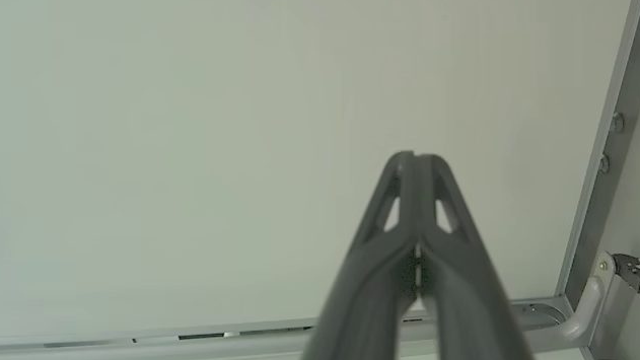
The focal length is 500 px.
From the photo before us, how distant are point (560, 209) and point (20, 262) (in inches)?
40.37

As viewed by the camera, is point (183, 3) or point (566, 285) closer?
point (183, 3)

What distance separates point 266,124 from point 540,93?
45.4 centimetres

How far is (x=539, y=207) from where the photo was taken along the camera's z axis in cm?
91.6

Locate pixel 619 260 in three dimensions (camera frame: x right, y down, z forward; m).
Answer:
(0.535, 0.145, 0.820)

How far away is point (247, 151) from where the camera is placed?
856 mm

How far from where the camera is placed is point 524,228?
953mm

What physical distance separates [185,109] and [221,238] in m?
0.269

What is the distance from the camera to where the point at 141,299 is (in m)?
1.065

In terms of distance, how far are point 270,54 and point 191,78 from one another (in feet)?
0.410

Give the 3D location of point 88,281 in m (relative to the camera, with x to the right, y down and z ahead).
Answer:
(-0.439, 0.194, 1.037)

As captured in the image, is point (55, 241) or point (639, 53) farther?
point (55, 241)

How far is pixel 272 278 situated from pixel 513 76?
0.605 m

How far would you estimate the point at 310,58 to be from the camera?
76.1cm

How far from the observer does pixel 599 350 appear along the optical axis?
39.85 inches

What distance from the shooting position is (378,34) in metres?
0.735

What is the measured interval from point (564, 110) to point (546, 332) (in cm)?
45.2

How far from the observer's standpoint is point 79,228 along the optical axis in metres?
0.954

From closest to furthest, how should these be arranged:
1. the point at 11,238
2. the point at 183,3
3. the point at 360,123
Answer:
the point at 183,3 < the point at 360,123 < the point at 11,238

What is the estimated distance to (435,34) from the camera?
2.391 ft

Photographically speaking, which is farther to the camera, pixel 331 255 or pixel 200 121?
pixel 331 255

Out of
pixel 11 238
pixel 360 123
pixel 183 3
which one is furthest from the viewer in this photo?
pixel 11 238

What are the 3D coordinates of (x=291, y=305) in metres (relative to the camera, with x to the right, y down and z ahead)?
(-0.056, 0.263, 1.074)
